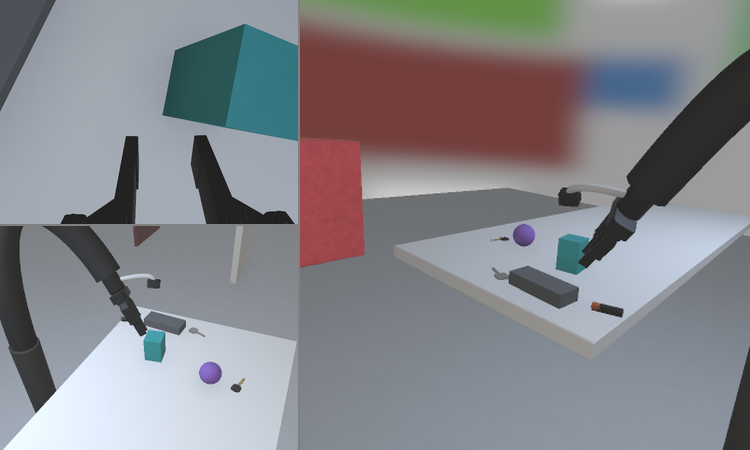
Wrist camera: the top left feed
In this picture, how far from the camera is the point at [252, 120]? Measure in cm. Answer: 11.6 cm.
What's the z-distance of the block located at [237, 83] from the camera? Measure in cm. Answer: 11.1 cm.
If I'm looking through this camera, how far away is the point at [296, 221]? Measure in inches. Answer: 9.2 in.
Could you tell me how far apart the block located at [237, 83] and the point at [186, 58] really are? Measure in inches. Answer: 2.1 in.
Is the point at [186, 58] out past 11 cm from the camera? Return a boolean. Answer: True
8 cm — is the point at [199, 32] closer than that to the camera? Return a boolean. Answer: False
